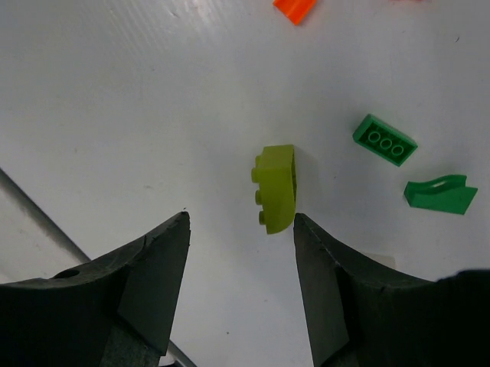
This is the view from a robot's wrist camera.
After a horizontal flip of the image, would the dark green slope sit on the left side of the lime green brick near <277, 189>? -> Yes.
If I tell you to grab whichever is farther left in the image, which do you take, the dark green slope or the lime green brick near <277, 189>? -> The lime green brick.
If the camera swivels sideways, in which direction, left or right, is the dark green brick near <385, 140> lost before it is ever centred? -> Left.
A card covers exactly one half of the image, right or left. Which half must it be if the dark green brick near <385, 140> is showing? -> Left.
